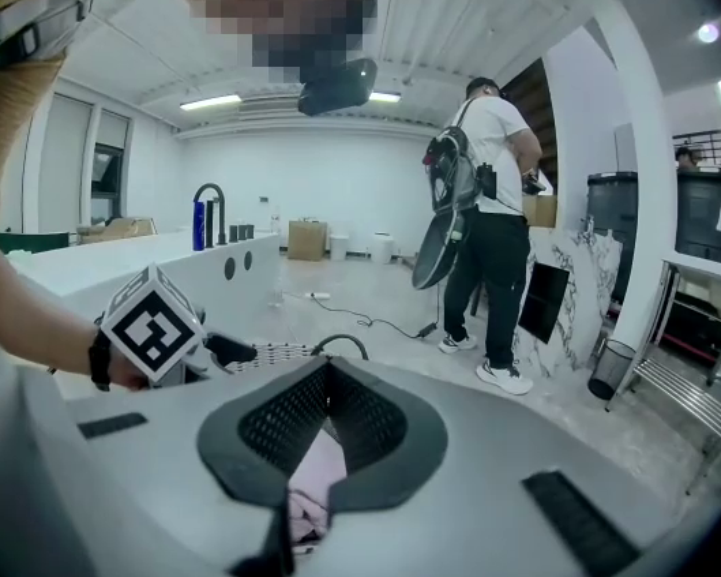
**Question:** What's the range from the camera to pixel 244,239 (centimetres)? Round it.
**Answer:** about 99cm

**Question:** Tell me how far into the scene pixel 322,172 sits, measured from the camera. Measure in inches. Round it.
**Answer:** about 138in

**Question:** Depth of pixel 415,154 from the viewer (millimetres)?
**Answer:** about 3501mm

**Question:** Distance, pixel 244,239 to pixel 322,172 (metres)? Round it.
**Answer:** about 3.18m

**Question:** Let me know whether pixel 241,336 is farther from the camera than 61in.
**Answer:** nope

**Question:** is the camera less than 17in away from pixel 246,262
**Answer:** nope

